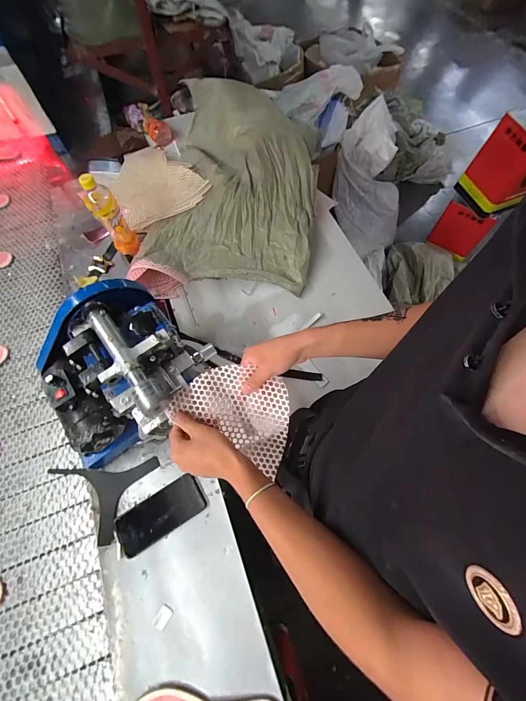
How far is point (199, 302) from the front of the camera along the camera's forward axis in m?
0.782

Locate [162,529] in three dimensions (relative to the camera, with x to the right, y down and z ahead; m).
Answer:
(-0.191, 0.340, 0.573)

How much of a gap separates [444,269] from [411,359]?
4.925ft

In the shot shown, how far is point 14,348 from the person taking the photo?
0.758 metres

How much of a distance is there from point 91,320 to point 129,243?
0.417m

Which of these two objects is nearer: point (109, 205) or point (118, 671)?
point (118, 671)

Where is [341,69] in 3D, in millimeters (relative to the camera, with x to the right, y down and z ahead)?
(327, -1170, 1254)

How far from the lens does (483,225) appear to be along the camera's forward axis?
5.024 feet

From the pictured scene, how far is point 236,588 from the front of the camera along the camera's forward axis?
1.797 feet

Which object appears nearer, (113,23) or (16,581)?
(16,581)

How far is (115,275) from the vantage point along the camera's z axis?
84.9 centimetres

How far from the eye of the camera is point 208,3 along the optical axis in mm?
912

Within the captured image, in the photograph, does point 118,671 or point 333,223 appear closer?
point 118,671

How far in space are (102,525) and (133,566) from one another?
3.83 inches

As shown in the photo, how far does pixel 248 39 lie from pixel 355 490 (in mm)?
2172

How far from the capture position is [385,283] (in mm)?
1445

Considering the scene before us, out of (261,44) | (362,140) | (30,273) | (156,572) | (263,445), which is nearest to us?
(263,445)

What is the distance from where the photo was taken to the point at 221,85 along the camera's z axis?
84.6cm

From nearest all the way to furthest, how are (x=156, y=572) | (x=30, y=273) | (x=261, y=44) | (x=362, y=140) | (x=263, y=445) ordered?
(x=263, y=445)
(x=156, y=572)
(x=30, y=273)
(x=362, y=140)
(x=261, y=44)

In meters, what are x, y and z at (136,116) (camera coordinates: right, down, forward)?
(-0.416, -0.772, 0.992)

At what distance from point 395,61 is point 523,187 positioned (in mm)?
1133

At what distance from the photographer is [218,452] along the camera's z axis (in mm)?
395

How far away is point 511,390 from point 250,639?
0.602 metres
